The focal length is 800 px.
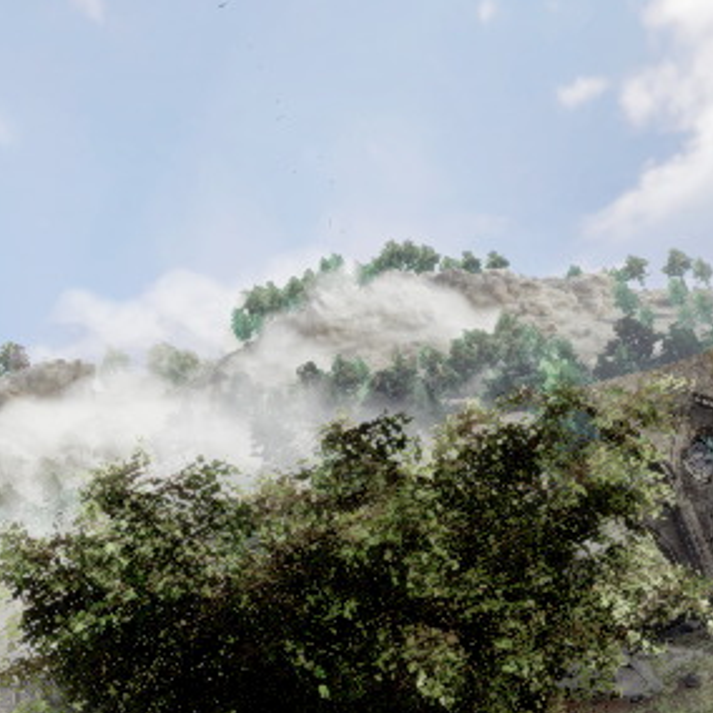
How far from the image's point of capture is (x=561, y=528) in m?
10.3

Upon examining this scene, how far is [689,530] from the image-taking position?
1150 inches

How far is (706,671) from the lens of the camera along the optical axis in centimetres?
2374

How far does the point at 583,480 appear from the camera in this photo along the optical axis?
34.3 feet

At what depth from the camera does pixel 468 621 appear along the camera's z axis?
740 centimetres

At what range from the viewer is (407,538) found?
8.04 m

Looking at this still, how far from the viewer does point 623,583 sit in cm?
1710
